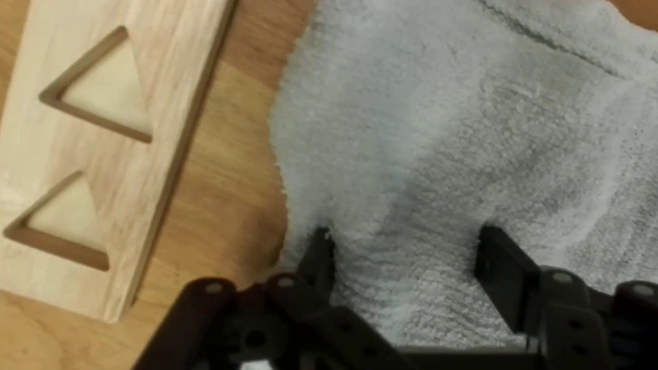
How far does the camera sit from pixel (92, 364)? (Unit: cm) 17.6 centimetres
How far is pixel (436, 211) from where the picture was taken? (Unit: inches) 6.4 inches
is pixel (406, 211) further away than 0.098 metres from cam yes
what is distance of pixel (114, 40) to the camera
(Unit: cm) 13.8 centimetres
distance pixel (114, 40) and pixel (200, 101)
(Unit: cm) 3.1 centimetres
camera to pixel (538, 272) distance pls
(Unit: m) 0.132 metres
